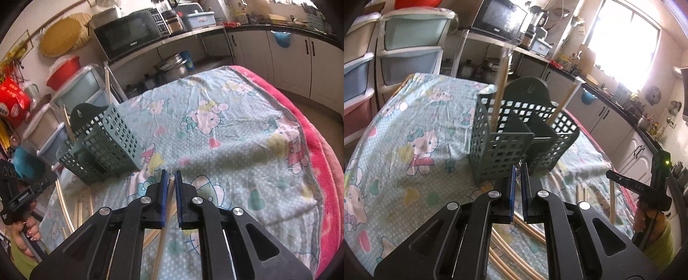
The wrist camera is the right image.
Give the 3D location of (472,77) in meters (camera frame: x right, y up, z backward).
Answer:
(-0.335, 0.464, -0.910)

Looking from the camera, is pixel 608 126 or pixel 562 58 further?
pixel 562 58

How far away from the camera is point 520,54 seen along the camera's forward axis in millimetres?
1437

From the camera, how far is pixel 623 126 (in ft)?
3.726

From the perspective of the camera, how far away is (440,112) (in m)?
0.294

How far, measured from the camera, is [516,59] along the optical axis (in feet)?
4.735

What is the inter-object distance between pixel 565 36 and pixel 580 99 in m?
1.013

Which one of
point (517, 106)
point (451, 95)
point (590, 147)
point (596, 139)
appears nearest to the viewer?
point (517, 106)

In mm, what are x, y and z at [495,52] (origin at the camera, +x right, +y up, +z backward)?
(-203, 843, -1113)

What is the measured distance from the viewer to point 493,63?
0.807 meters

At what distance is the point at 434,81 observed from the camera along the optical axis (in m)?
0.401

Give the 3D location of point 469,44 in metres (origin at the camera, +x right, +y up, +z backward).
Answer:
(-0.370, 0.753, -0.842)

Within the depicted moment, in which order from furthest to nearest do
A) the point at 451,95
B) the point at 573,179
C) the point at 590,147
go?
the point at 590,147 > the point at 451,95 > the point at 573,179

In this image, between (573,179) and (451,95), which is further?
(451,95)

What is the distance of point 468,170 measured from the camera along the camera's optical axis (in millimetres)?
209

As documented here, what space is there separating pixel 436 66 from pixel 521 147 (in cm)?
64.8

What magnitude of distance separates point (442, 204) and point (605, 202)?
13.99 inches

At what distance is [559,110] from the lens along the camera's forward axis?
258 mm

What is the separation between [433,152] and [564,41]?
6.857ft

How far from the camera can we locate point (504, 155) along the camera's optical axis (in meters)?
0.177

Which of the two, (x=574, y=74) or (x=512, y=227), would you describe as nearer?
(x=512, y=227)

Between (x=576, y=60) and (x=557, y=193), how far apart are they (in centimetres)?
185.5

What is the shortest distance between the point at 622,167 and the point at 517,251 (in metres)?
1.329
